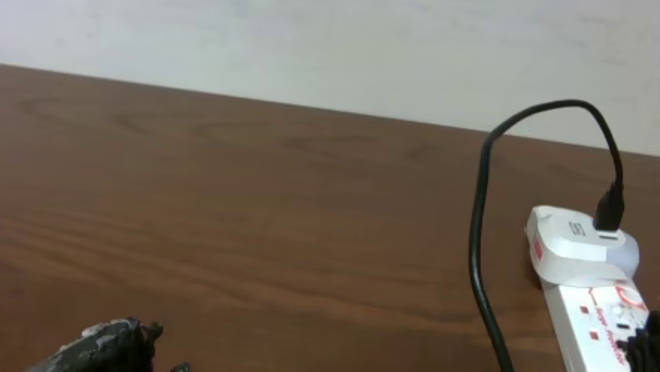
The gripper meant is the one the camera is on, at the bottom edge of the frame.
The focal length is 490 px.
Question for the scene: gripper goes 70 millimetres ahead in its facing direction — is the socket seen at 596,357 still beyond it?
Yes.
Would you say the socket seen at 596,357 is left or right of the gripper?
Right.
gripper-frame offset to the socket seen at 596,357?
Right 126 millimetres, down 142 millimetres and forward 149 millimetres.
